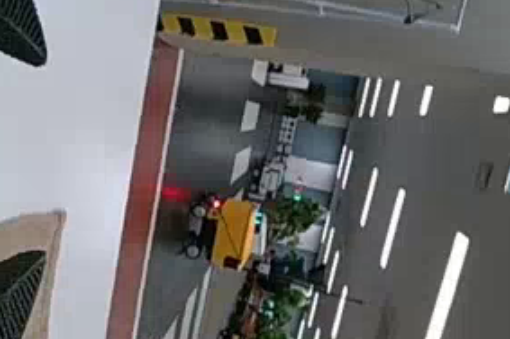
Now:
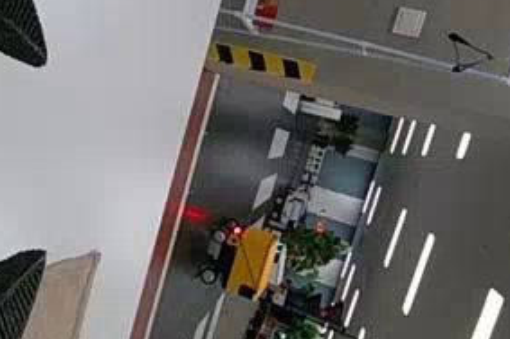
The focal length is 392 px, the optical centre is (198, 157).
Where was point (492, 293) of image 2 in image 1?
[459, 235]
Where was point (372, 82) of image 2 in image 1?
[331, 41]
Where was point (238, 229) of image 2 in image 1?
[218, 203]
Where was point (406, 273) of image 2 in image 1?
[381, 228]
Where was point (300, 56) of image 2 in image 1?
[260, 22]
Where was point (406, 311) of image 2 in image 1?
[383, 264]
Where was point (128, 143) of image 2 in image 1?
[89, 94]
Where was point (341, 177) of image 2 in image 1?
[314, 145]
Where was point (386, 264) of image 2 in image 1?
[362, 223]
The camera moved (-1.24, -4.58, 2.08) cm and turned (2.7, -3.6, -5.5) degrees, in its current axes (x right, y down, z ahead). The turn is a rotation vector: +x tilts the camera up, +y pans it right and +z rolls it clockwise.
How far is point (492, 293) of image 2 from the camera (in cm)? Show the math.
In image 1: (459, 235)
Lens distortion: small
Without the rotation = (459, 235) rotated by (-2.7, 3.6, 5.5) degrees = (489, 286)
Disparity in y = 286 − 293 = -7 px, too small to triangulate
Depth ≈ 347.4 cm
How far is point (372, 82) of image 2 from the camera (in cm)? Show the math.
In image 1: (331, 41)
Lens distortion: small
Without the rotation = (331, 41) rotated by (-2.7, 3.6, 5.5) degrees = (367, 73)
Disparity in y = 73 − 82 = -9 px, too small to triangulate
Depth ≈ 191.7 cm
